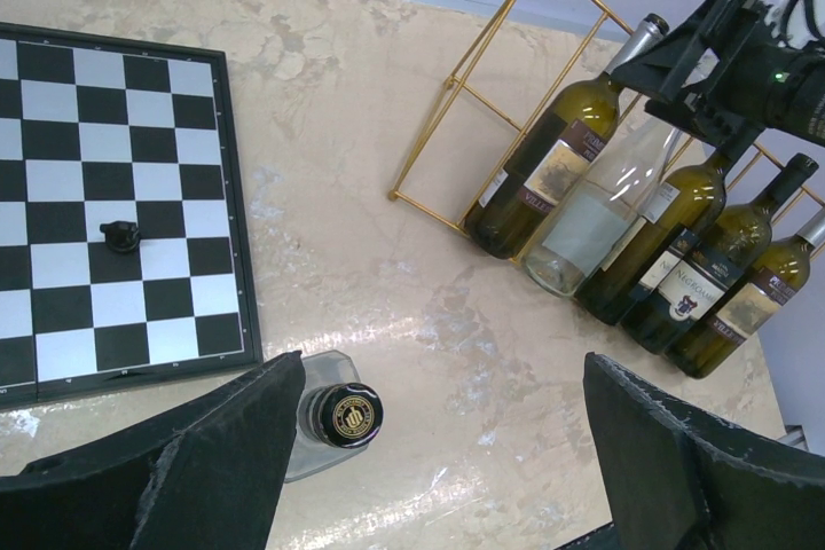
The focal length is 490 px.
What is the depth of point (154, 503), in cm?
7.1
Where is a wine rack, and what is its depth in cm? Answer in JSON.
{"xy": [456, 85], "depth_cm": 64.2}
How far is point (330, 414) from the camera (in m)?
0.212
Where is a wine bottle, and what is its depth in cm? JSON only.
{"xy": [659, 320], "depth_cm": 61.7}
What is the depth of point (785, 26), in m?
0.382
